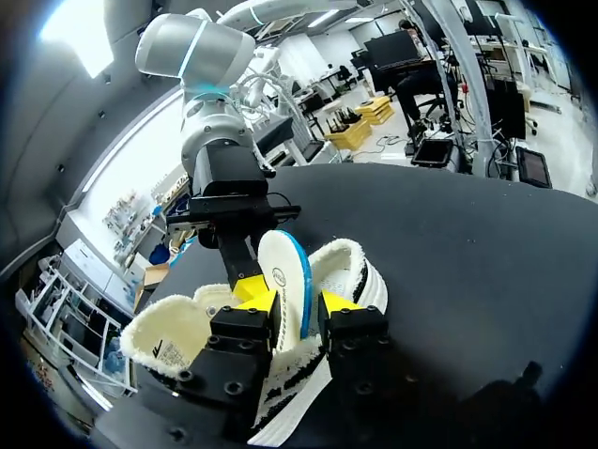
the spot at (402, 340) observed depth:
4.6 in.
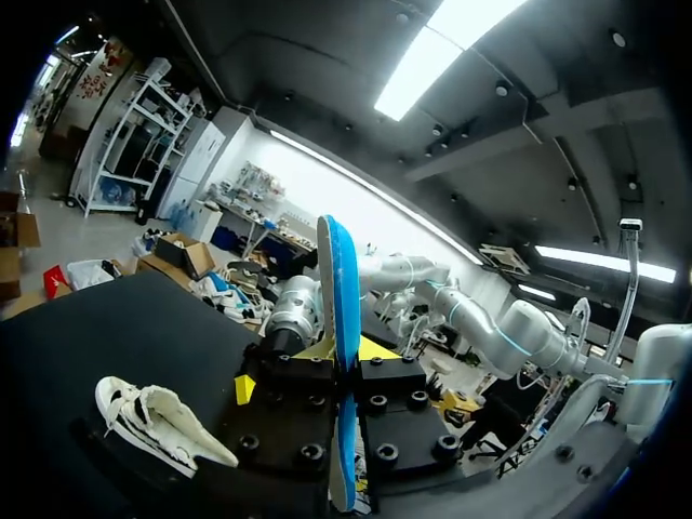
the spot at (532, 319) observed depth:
14.6 in.
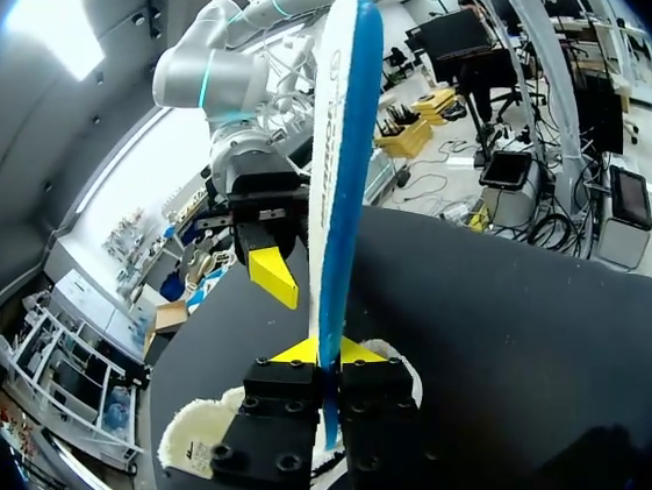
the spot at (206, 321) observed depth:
19.3 in.
